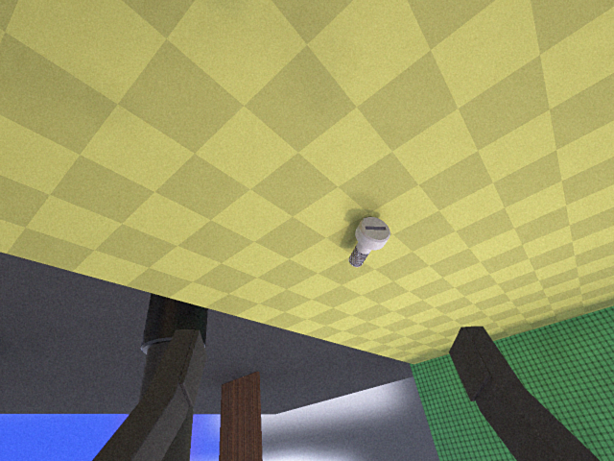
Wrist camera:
### Estimate the distance that separates the spot at (57, 2) and the bolt at (368, 238). No need to be exact. Reply in plain English.
That's roughly 10 inches.

### Given the bolt at (368, 238) and the spot at (57, 2), return the one farther from the camera. Reply in plain English.
The more distant is the bolt at (368, 238).

### For this photo, is the spot at (304, 352) or the spot at (374, 190) closer to the camera? Reply in plain English.
Pretty sure it's the spot at (374, 190).

### The spot at (576, 366) and the spot at (304, 352): distance? No need to be exact. Reply in plain English.
That's roughly 93 inches.

### What's the camera depth reading for the spot at (576, 366)? No need to be exact. Reply in plain English.
It's about 26 inches away.

